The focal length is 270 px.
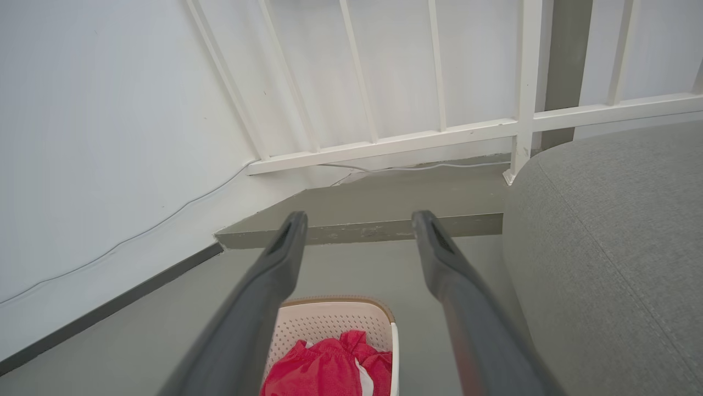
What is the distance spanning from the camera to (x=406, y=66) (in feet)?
2.882

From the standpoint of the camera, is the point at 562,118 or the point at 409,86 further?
the point at 409,86

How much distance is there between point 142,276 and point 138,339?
0.219m

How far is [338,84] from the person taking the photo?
0.951m

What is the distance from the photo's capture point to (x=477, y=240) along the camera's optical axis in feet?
2.309

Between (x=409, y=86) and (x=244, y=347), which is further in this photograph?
(x=409, y=86)

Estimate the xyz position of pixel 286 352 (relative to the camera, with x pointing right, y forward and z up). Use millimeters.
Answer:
(-134, 550, -320)

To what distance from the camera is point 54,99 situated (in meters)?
0.616

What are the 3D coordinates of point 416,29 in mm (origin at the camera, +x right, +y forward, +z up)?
(196, 817, 512)

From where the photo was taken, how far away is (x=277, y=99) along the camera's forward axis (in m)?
0.904

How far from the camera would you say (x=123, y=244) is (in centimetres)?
80.4

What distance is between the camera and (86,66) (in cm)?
63.0

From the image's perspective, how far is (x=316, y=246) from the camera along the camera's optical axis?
861 millimetres

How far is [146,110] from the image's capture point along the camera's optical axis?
2.382ft

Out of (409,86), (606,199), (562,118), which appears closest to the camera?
(606,199)

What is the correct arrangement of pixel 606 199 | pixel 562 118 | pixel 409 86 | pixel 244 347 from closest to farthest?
pixel 244 347 → pixel 606 199 → pixel 562 118 → pixel 409 86

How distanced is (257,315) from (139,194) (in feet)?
3.083

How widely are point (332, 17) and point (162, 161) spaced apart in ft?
2.238

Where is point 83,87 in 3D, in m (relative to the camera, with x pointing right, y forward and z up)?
(-0.673, 0.640, 0.275)

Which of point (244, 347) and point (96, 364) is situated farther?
point (96, 364)

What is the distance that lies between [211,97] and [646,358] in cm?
97.9

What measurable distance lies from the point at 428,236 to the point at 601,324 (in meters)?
0.256

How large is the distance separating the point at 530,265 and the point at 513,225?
0.294ft
